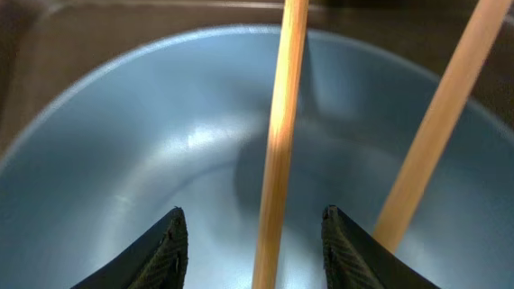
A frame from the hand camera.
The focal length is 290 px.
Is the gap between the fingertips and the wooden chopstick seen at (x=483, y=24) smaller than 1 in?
No
